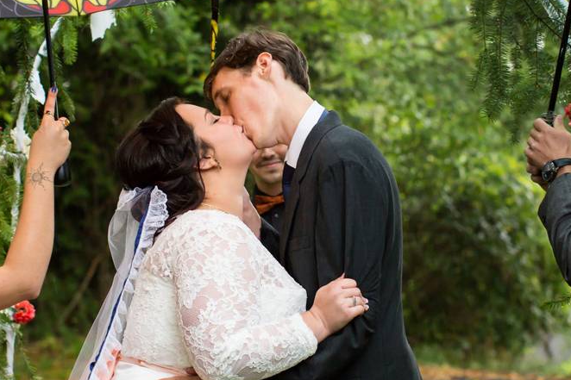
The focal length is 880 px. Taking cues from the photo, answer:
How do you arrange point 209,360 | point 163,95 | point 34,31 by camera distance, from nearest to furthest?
point 209,360 → point 34,31 → point 163,95

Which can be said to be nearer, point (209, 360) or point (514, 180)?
point (209, 360)

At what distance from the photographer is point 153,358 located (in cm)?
243

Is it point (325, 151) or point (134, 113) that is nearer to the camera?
point (325, 151)

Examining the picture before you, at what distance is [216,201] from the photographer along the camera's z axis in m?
2.53

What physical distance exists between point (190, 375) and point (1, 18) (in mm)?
1448

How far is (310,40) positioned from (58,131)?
609 centimetres

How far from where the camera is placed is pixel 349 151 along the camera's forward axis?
96.1 inches

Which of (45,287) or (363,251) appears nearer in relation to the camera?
(363,251)

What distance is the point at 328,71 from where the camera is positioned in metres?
8.37

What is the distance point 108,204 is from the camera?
930 cm

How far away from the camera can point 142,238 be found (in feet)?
8.27

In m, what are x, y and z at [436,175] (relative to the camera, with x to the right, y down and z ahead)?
(1.60, -0.16, 9.46)

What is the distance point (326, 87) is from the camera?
8.25 meters

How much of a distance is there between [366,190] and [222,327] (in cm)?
54

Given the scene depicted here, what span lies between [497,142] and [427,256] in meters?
1.81

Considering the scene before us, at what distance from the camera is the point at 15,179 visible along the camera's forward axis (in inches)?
139

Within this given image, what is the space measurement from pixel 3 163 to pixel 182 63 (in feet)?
14.4

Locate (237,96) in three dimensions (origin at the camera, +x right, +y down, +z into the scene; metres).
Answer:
(-0.15, -0.29, 2.73)

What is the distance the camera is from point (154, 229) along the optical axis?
98.6 inches

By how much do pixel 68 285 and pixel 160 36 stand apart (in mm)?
3141

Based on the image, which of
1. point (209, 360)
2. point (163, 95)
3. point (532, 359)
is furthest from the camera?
point (532, 359)

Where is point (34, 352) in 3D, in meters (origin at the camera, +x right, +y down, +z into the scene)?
(-2.61, 1.70, 9.13)
